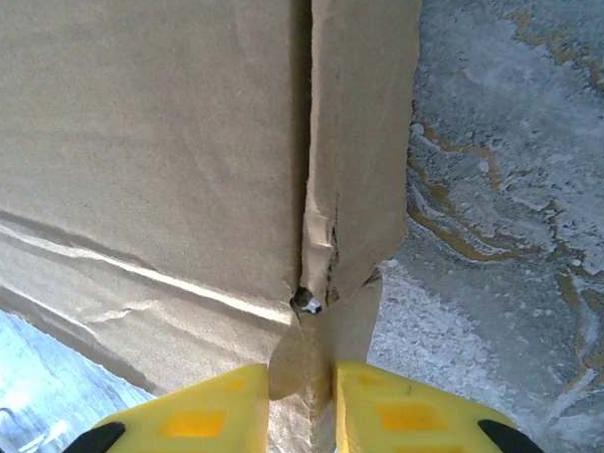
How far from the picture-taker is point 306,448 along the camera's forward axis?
10.2 centimetres

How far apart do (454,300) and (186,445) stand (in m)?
0.09

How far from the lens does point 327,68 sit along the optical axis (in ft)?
0.25

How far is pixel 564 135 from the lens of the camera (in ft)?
0.31

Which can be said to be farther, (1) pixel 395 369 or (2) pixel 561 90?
(1) pixel 395 369

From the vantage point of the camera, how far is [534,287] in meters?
0.11

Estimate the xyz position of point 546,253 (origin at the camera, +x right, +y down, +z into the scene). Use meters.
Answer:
(0.063, 0.007, 0.102)

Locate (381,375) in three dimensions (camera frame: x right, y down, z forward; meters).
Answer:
(0.016, 0.031, 0.081)

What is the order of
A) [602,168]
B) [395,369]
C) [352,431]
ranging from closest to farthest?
[352,431] < [602,168] < [395,369]

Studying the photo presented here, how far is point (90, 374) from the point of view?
26.6 cm

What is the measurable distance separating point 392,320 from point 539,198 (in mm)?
58

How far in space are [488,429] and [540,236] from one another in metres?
0.06

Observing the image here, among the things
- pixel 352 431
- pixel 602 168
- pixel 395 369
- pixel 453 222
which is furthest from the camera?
pixel 395 369

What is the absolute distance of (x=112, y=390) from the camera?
25.5 cm

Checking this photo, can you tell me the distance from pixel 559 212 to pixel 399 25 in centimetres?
6.1

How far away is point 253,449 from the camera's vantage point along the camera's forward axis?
0.224ft

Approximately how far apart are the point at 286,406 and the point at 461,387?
0.195 ft

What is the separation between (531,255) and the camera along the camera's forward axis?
4.09 inches

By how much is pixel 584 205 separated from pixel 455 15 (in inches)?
2.22

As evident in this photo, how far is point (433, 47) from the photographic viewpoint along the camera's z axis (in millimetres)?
103

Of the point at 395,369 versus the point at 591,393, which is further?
the point at 395,369

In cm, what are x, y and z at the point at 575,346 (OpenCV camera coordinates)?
(7.3, 3.2, 10.4)

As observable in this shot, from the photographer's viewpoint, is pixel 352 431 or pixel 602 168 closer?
pixel 352 431
